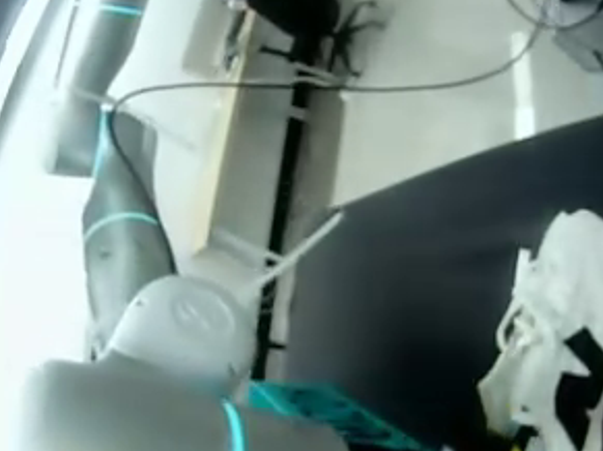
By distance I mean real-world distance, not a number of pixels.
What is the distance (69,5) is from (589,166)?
4.004 metres

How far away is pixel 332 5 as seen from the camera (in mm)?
2717

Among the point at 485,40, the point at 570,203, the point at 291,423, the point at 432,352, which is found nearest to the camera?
the point at 291,423

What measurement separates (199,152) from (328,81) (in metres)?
1.107

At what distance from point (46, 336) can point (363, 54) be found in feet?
9.763

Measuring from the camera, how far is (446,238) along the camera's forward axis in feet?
1.923

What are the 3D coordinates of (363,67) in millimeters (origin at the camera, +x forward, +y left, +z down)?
(2835, -410, -1094)

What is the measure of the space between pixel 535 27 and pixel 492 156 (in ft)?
4.295

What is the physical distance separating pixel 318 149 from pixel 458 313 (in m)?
2.844

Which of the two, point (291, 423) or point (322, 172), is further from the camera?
point (322, 172)

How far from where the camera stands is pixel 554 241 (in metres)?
0.357

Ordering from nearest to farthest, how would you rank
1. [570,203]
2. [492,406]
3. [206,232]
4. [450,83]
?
1. [492,406]
2. [570,203]
3. [450,83]
4. [206,232]

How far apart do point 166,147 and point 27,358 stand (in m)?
1.888

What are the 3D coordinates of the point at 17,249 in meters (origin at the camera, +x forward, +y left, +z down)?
(2.698, 2.047, 0.072)

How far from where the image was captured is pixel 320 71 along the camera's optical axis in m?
3.120

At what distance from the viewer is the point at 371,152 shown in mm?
2514

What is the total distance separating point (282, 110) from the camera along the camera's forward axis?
380.1 centimetres

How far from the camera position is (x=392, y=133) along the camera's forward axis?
7.657 ft

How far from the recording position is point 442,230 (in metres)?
0.601

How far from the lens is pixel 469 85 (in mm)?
1796

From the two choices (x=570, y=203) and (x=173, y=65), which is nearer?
(x=570, y=203)

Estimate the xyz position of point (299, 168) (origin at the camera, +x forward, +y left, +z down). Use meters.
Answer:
(3.606, 0.017, -0.473)

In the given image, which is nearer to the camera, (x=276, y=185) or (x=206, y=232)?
(x=206, y=232)
